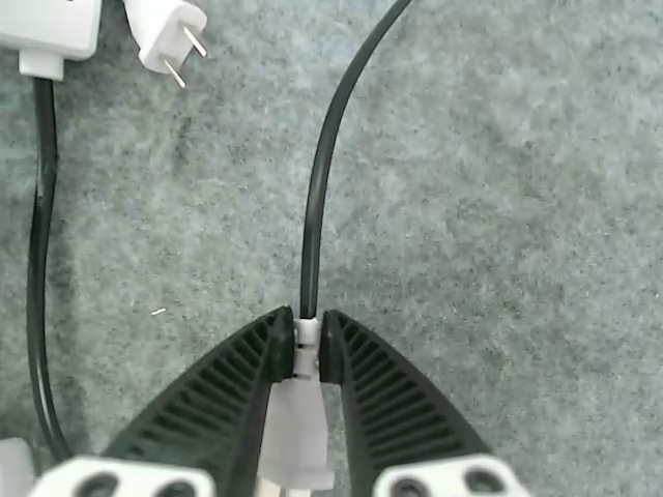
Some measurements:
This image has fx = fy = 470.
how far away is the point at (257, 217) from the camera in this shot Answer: 161 millimetres
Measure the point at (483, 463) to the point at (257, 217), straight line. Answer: 109 millimetres
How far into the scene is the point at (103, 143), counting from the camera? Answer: 155 millimetres
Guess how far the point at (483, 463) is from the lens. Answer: 78 millimetres
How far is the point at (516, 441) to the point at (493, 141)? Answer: 110 millimetres
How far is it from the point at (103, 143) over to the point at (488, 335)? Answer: 149 millimetres
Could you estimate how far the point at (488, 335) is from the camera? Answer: 169 millimetres
